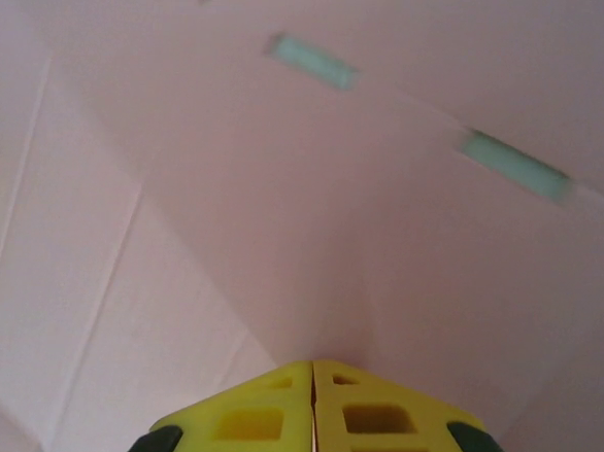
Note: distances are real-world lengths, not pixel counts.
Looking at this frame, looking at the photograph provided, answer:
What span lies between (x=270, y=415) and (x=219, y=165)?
56 mm

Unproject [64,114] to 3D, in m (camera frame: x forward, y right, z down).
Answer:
(0.112, -0.066, -0.031)

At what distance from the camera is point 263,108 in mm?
91

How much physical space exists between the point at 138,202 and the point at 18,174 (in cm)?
4.7

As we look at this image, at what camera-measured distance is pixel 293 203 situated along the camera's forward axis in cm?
9.1

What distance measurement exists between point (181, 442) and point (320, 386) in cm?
2.7

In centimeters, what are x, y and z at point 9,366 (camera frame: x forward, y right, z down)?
(13.6, -9.9, 4.8)

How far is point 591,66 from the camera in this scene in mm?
68

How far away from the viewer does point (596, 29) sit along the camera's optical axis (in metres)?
0.067

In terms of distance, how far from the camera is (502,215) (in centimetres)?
7.6

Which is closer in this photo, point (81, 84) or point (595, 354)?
point (595, 354)

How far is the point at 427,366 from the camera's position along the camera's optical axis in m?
0.085

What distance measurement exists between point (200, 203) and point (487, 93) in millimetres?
67

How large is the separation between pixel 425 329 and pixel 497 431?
25 mm

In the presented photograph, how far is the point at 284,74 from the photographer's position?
88 mm

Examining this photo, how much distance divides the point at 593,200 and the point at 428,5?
0.046 metres

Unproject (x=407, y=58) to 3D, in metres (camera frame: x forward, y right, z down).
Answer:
(0.078, 0.021, -0.033)

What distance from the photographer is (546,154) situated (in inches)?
2.83

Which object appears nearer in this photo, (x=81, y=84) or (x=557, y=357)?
(x=557, y=357)

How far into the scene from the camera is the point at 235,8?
0.295ft
